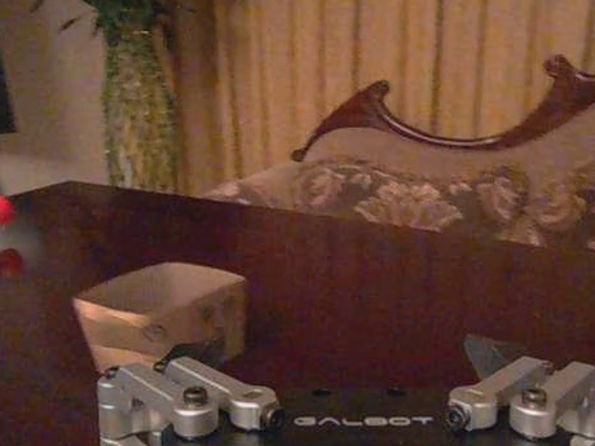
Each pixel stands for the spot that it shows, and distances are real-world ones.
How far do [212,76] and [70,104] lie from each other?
802mm

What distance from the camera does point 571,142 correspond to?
1.453 m

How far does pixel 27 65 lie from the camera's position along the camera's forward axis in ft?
8.405

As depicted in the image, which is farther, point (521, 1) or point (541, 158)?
point (521, 1)

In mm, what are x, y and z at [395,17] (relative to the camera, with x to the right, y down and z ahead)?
(419, -881, 2150)

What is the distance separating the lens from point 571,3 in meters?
1.805

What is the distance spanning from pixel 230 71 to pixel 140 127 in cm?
63.7

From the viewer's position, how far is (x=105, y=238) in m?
0.573

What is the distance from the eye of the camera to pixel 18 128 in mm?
2552

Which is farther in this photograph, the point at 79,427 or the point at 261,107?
the point at 261,107

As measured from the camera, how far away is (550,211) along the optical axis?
4.261 feet

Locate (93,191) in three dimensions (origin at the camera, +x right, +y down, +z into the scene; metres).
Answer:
(-0.306, -0.047, 0.776)

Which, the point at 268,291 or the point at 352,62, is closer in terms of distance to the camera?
the point at 268,291

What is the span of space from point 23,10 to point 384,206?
210.2cm

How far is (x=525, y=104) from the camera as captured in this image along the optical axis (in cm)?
201.4

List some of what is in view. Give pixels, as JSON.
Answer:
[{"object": "tan block", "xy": [161, 309]}]

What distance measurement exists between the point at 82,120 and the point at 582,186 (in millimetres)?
2547

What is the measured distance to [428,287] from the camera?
42.3 centimetres
